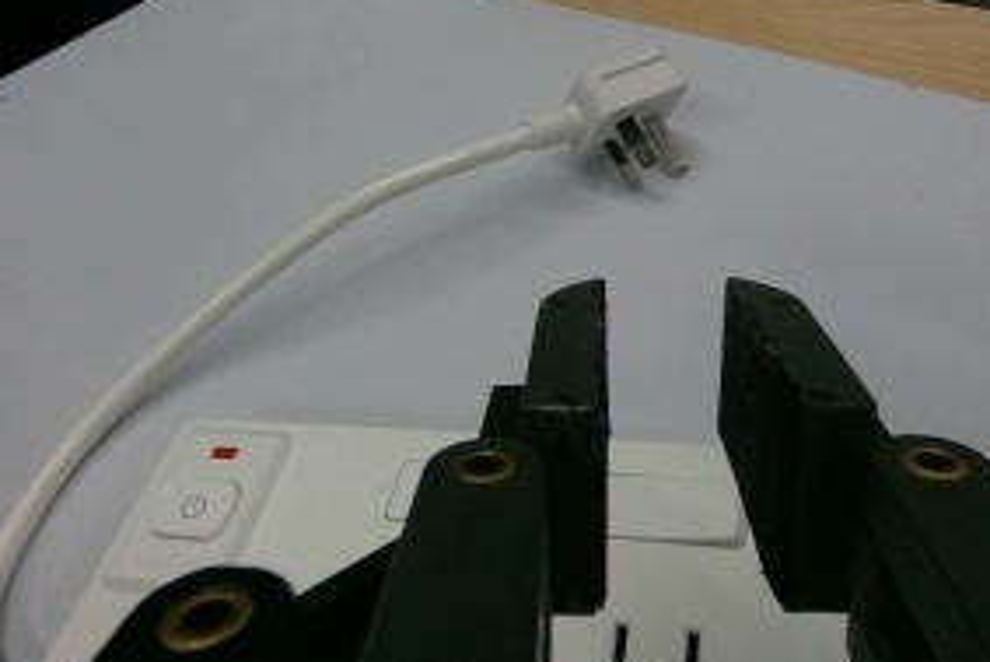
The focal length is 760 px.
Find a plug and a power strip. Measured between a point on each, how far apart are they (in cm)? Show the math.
Plug: at (624, 96), depth ≈ 23.5 cm
Power strip: at (278, 495), depth ≈ 16.5 cm
Gap in the image plane ≈ 13.0 cm
Depth gap = 23.5 − 16.5 = 7.0 cm
Distance = √(gap in the image plane² + depth gap²) = √(13.0² + 7.0²) = 14.8 cm
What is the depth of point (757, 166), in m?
0.25
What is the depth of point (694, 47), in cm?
30.6
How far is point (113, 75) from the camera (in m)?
0.38
